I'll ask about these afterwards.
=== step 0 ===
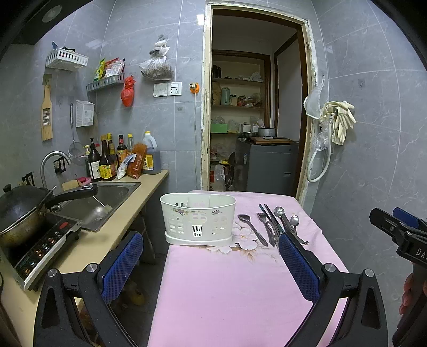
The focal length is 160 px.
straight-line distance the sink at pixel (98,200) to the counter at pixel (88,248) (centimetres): 44
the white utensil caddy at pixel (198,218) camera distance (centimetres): 38
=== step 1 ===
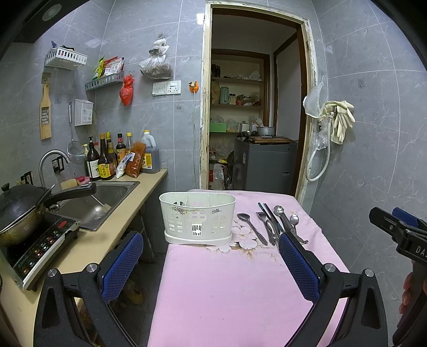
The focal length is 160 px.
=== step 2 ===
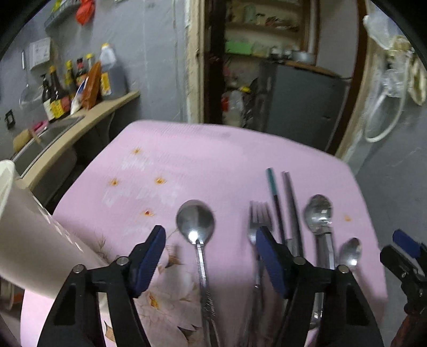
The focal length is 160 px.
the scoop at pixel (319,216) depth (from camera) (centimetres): 16
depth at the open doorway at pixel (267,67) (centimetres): 82
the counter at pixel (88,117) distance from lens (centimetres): 38
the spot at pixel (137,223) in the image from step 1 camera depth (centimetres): 98
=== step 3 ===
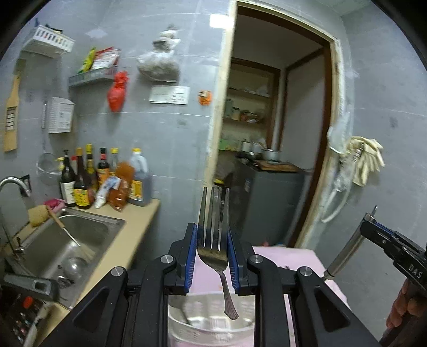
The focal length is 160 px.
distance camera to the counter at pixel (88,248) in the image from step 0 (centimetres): 34
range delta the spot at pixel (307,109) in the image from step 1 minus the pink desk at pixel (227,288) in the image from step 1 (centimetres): 51
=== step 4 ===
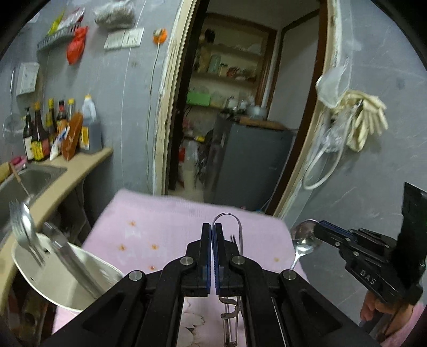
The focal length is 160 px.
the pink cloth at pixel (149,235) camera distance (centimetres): 31
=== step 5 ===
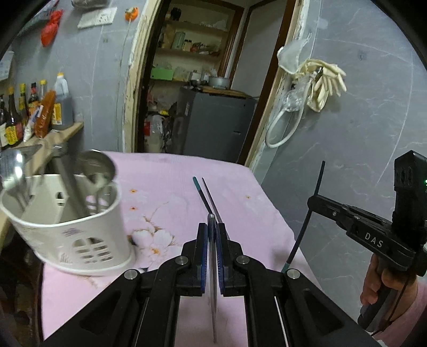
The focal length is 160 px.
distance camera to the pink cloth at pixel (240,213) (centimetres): 34
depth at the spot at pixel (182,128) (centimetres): 119
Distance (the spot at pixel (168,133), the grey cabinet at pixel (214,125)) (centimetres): 69
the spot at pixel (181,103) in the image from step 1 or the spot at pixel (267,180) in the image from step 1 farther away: spot at pixel (267,180) in the image from step 1
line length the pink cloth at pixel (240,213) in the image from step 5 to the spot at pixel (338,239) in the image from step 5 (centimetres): 54
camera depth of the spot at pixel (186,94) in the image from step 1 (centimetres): 83
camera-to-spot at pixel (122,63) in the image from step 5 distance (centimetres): 45
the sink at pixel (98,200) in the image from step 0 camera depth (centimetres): 70
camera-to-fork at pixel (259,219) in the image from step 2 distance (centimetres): 17
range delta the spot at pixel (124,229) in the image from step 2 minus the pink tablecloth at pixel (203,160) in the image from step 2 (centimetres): -7
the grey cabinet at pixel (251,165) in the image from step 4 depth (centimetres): 112
